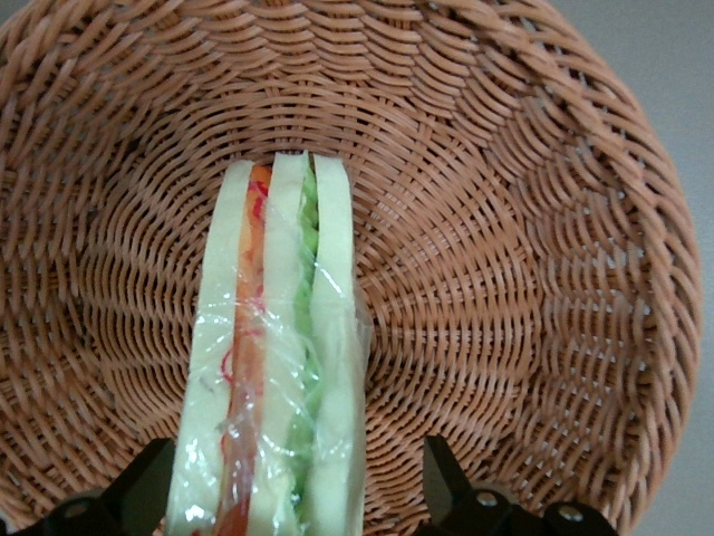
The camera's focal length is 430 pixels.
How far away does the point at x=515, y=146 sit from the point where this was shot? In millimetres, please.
Close to 162 mm.
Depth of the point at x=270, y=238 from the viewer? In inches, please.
Its depth is about 5.6 in.
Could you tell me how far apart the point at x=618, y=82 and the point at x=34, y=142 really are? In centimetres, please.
It's about 20.7 cm.
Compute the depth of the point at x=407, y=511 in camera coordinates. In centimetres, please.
Close to 21.6 cm.
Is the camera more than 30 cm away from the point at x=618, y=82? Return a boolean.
false
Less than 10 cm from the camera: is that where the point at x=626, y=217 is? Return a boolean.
false
